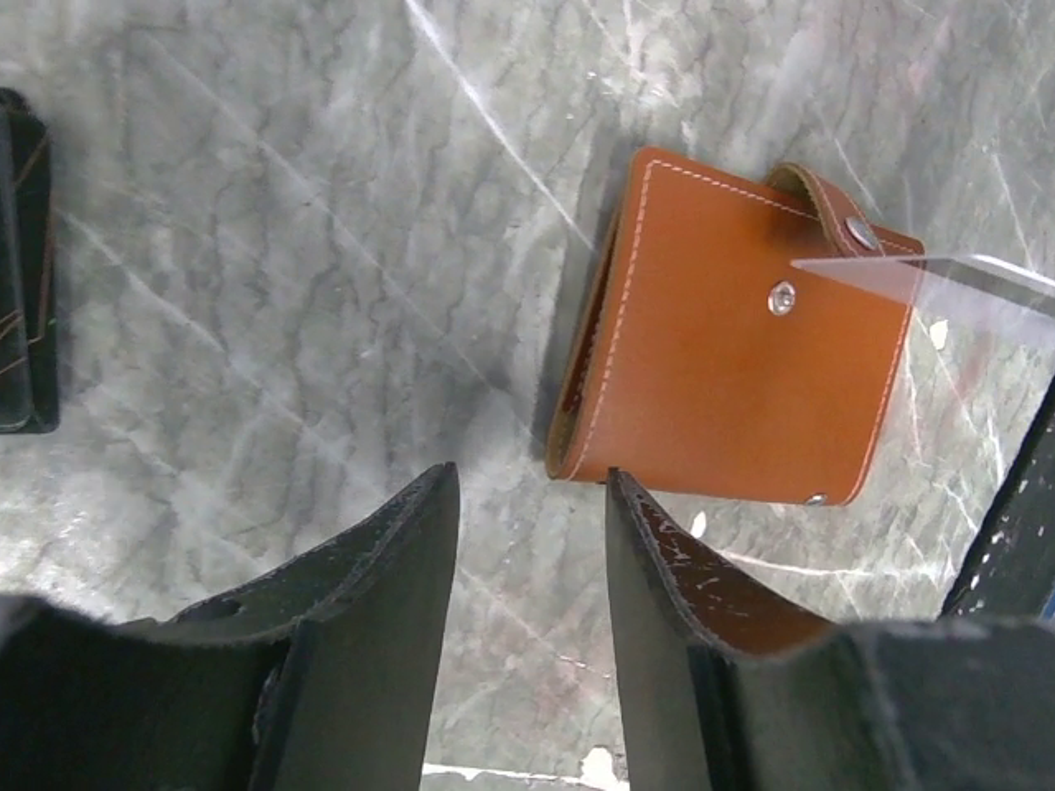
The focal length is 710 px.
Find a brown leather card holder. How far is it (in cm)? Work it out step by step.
Position in the image: (729, 378)
Edge pixels: (701, 493), (778, 166)
Size in pixels = √((778 - 701)² + (493 - 166)²) = 336 px
Physical size ≈ 8.8 cm
Distance = focal length · physical size / size in pixels = 710 · 8.8 / 336 = 18.6 cm
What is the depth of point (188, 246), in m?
0.133
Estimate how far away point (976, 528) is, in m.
0.272
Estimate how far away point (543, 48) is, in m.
0.154
